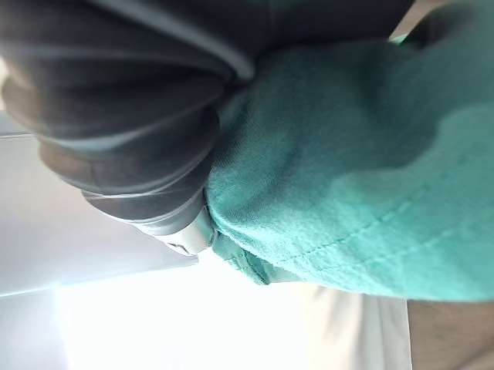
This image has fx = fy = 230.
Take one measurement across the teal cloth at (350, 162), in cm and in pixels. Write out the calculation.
Real size ≈ 7.2 cm
Opposite edges: (350, 42), (350, 290)
Apparent size = 290 - 42 = 248 px
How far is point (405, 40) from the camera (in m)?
0.063
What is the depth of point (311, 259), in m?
0.076
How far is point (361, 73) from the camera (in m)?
0.062
